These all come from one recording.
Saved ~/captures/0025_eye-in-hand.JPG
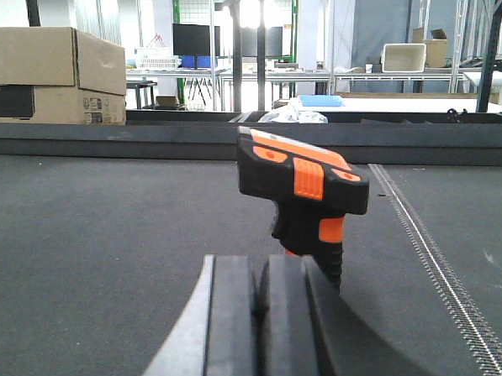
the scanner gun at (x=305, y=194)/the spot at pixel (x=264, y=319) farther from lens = the scanner gun at (x=305, y=194)
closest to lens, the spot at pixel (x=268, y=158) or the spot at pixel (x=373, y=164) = the spot at pixel (x=268, y=158)
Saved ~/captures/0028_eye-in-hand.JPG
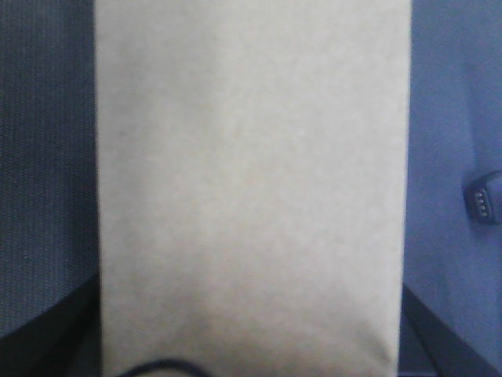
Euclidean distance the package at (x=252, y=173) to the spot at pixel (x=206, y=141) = 0.4in
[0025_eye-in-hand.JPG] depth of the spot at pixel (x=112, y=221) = 24.4in
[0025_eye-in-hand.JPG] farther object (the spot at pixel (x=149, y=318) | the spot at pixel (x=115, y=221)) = the spot at pixel (x=115, y=221)
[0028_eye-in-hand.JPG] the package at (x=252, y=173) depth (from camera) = 2.7in
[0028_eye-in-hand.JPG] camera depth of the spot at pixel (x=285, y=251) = 2.8in
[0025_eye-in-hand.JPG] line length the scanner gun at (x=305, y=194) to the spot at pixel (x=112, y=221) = 16.6in
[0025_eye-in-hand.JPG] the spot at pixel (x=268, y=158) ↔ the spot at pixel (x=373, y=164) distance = 26.4in
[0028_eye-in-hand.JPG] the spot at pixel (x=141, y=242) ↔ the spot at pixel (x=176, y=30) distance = 1.5in
